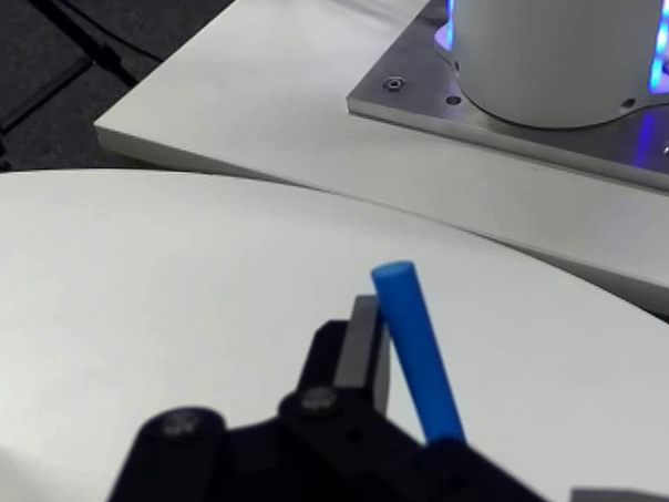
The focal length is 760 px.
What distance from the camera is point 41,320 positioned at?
0.454m

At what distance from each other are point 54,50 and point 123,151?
1708 mm

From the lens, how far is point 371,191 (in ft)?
1.595

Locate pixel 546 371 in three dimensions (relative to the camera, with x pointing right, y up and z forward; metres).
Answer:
(0.107, -0.061, 0.371)

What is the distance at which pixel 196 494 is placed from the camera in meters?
0.098

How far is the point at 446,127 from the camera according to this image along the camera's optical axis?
50.8 cm

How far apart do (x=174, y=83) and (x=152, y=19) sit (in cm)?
167.7

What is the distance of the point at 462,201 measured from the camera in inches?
18.39

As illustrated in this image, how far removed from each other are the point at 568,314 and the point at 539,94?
0.154 metres

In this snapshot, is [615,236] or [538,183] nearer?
[615,236]

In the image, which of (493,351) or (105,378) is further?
(105,378)

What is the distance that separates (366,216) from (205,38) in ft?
0.866

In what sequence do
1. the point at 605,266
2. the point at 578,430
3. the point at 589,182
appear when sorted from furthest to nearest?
the point at 589,182, the point at 605,266, the point at 578,430

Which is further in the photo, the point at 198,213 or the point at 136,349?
the point at 198,213

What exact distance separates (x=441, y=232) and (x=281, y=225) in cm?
9.9

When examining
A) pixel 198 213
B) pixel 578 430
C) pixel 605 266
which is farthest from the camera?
pixel 198 213

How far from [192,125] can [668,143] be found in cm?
32.9

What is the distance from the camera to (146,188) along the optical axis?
1.703 ft

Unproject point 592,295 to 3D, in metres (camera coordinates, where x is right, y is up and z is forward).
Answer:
(0.140, -0.024, 0.397)

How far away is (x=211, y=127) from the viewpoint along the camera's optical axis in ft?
1.828

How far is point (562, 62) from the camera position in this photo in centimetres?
45.1

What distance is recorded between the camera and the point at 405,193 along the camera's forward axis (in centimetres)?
48.1

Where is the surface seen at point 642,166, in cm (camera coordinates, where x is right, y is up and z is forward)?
(19.0, 5.2, 44.8)
